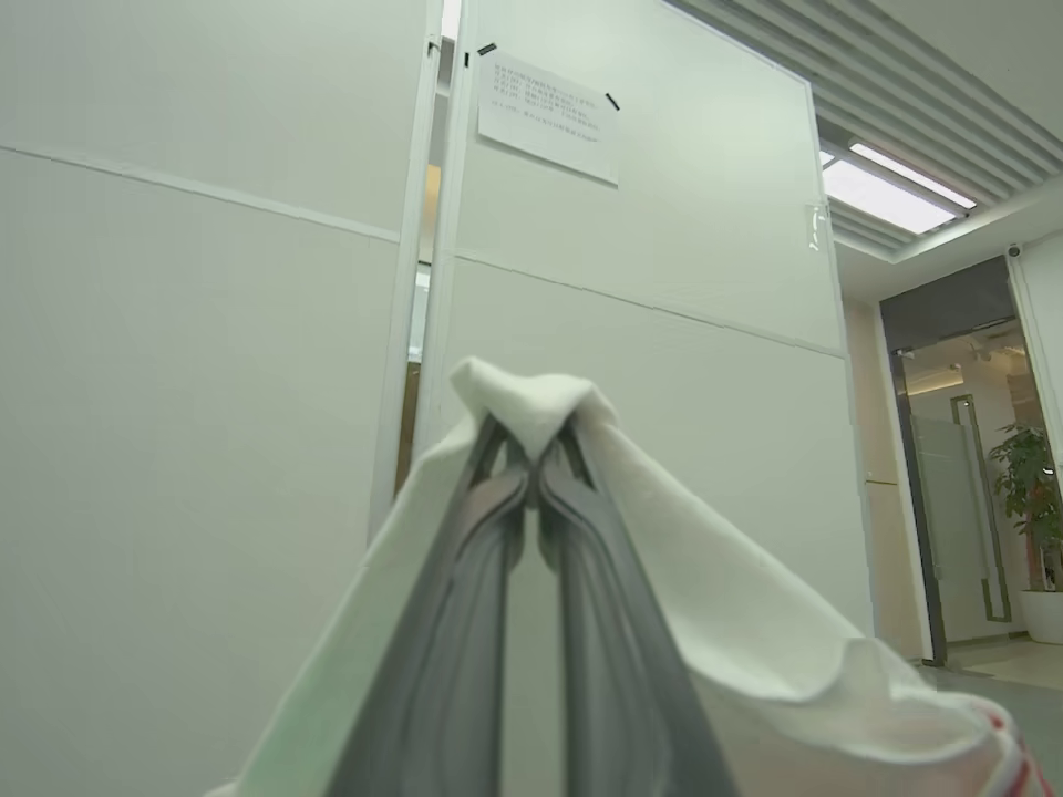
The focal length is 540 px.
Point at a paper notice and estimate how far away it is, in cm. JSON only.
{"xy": [547, 117], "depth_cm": 102.3}
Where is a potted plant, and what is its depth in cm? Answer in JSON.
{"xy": [1028, 476], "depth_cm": 346.4}
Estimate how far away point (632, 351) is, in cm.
98.3
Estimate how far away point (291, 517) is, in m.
0.690
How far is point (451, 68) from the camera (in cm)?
96.2
